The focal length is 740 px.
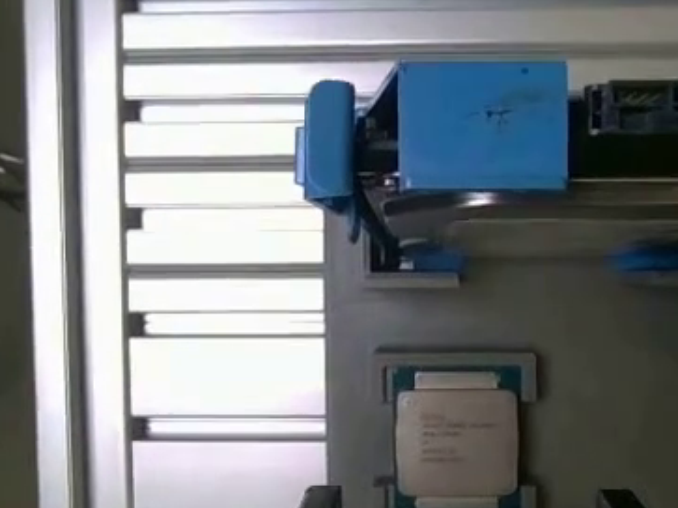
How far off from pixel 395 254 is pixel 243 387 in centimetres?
7.9

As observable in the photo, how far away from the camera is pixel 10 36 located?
1.143 meters

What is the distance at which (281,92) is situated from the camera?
10.98 inches

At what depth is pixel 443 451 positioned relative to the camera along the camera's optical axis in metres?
0.247

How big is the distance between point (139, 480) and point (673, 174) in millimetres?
235

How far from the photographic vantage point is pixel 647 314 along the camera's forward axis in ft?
0.830

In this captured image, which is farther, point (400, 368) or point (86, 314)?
point (86, 314)

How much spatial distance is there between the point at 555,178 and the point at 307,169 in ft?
0.122

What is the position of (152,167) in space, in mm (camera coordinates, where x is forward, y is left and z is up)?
(284, 69, 32)

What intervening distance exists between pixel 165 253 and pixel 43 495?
0.104 m

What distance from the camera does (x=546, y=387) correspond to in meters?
0.257

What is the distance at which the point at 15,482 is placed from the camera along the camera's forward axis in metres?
1.155

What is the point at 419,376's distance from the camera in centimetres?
25.2

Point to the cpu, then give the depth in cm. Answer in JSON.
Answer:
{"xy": [458, 443], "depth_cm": 24.7}

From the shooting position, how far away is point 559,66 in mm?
111

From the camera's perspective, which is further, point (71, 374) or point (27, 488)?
point (27, 488)

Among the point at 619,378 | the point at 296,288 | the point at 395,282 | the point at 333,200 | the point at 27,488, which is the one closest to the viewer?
the point at 333,200

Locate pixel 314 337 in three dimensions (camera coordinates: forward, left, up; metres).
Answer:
(0.274, 0.009, -0.031)
